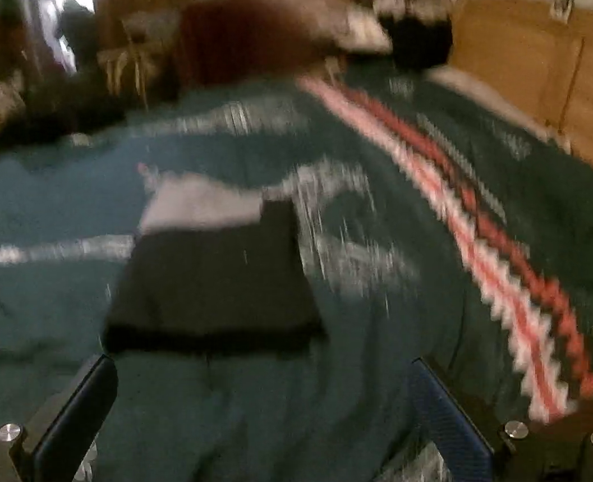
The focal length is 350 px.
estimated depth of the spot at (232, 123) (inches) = 38.2
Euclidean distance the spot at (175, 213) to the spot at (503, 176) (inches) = 24.8
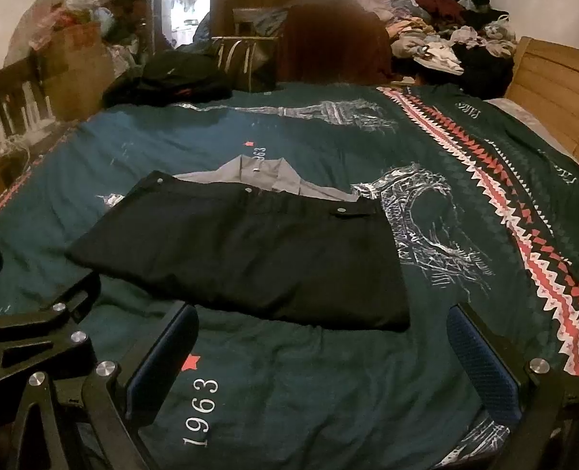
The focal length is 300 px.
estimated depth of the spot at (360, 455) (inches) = 9.6
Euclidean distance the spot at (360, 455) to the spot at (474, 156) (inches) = 30.5
